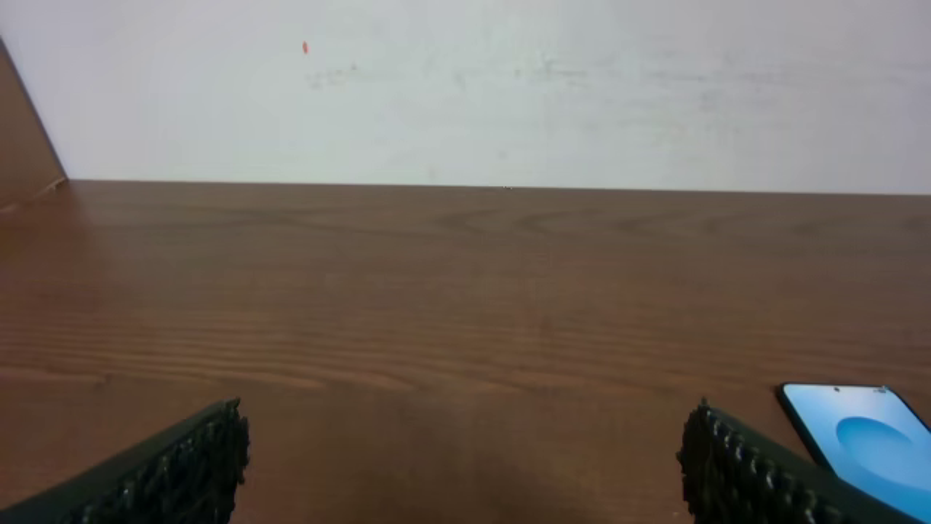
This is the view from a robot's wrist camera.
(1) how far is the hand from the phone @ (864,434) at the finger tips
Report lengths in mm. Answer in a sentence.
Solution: The separation between the fingertips and the phone @ (864,434) measures 315 mm.
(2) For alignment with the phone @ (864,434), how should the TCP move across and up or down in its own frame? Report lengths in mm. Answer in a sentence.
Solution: To center the phone @ (864,434) on the tool axis, the gripper moves 241 mm to the right and 147 mm down.
